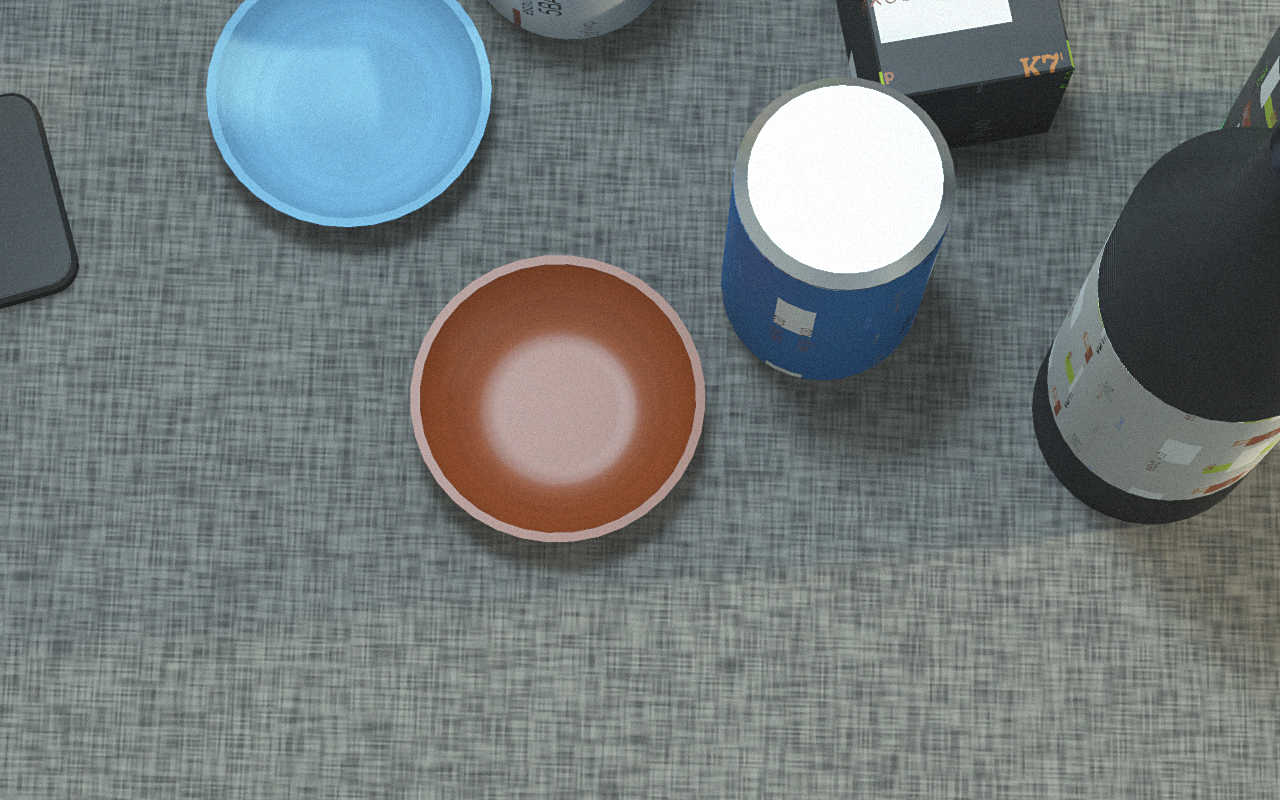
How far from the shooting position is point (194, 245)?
43.08 inches

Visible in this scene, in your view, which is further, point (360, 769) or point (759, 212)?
point (360, 769)

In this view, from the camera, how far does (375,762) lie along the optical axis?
105.5 centimetres

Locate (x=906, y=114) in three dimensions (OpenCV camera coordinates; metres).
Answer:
(0.079, -0.085, 0.979)

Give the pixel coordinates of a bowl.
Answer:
(557,398)

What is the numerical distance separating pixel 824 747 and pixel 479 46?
25.7cm

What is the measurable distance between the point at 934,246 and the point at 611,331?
14.7cm

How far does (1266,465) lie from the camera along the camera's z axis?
108.0cm

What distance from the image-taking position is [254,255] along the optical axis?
3.588ft

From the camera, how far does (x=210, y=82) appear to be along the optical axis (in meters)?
1.085

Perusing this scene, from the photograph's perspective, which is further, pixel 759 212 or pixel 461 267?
pixel 461 267

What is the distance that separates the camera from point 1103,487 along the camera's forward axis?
1.046 m

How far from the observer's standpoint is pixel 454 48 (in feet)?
3.603

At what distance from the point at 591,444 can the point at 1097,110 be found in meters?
0.206

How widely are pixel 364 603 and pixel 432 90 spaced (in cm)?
17.4

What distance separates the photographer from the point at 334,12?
1106 mm

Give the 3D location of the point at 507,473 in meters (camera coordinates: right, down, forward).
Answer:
(-0.043, 0.024, 1.073)

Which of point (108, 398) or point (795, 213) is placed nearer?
point (795, 213)
